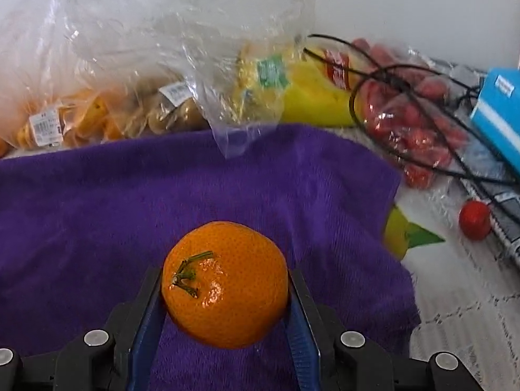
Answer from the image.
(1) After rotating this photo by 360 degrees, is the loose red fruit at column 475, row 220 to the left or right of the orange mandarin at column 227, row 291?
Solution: right
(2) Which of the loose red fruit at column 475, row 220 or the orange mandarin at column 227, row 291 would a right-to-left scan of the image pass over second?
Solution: the orange mandarin
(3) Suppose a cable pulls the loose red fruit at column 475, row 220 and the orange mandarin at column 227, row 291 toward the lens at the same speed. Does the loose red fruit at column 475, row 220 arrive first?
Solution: no
